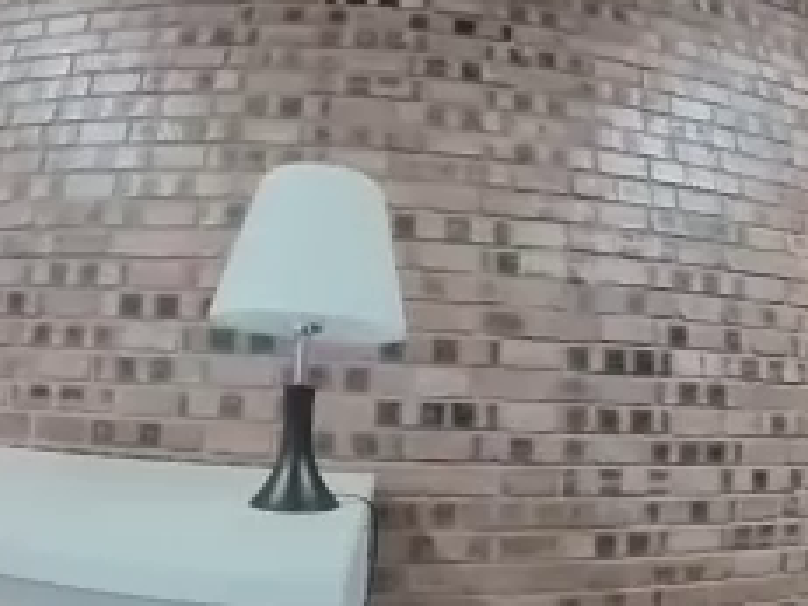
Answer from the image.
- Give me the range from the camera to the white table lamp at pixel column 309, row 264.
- around 48.9 cm
